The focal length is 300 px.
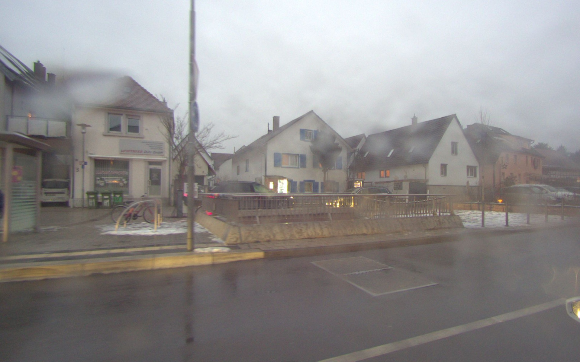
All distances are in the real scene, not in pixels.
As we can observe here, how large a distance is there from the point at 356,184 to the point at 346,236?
66.8 ft

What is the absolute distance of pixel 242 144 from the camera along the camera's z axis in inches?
2798

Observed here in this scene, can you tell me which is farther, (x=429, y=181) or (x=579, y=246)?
(x=429, y=181)

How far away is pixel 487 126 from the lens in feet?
63.4

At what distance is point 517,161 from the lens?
147ft

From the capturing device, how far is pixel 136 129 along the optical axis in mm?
20126

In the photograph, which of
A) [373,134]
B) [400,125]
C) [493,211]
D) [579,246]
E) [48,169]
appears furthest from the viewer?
[373,134]

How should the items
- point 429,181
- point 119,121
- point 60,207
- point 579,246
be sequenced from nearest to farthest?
point 579,246
point 60,207
point 119,121
point 429,181

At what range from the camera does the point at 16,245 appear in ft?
19.8

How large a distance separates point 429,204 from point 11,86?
23.6m

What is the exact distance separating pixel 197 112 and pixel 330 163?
19.5 meters

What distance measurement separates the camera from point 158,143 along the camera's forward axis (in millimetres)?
20551

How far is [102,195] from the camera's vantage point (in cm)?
1796

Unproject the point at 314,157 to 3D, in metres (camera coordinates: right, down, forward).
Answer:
(1.89, -2.10, 24.91)

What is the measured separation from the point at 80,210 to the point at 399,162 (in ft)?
100.0

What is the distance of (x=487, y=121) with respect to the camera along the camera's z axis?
1926 cm

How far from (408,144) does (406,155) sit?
66.7 inches

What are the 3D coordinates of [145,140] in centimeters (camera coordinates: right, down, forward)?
(-997, -280, 2022)

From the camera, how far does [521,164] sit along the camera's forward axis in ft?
149

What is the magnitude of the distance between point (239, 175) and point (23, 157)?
1772 cm

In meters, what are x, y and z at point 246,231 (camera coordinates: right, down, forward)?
(-1.01, 1.05, 6.65)

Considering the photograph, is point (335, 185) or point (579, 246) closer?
point (579, 246)

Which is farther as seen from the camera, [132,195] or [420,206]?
[132,195]
